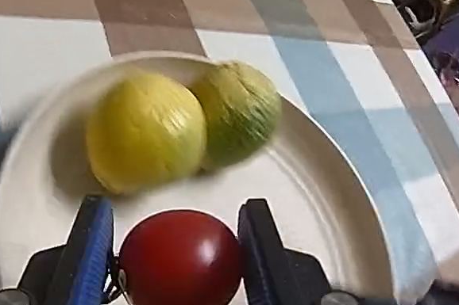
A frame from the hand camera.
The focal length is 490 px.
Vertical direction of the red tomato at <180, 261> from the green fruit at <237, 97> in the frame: down
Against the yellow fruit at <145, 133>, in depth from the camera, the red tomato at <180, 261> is closer.
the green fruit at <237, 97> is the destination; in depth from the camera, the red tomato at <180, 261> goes farther
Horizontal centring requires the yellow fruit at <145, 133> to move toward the right.
